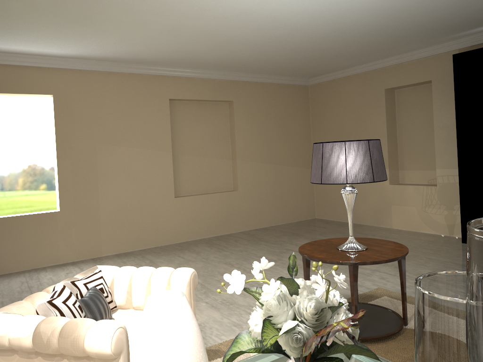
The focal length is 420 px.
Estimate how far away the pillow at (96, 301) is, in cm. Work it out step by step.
Edge pixels: (91, 287), (108, 319)
True size ~ 17.4 cm
Size in the image = sqrt((108 - 91)**2 + (319 - 287)**2) = 36 px
Depth = focal length * true size / size in the image = 420 * 17.4 / 36 = 203.0 cm
